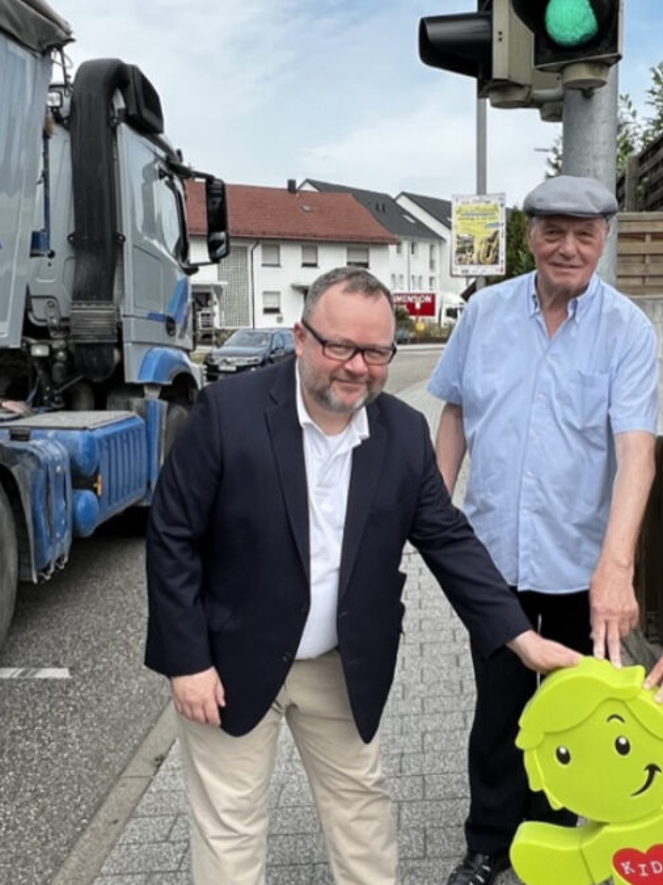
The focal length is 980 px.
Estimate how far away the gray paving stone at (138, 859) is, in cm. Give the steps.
Endpoints: (99, 872), (189, 863)
True size ≈ 28.0 cm
Size in the image = sqrt((189 - 99)^2 + (872 - 863)^2) = 90 px
Depth = focal length * true size / size in the image = 980 * 28.0 / 90 = 304.9 cm
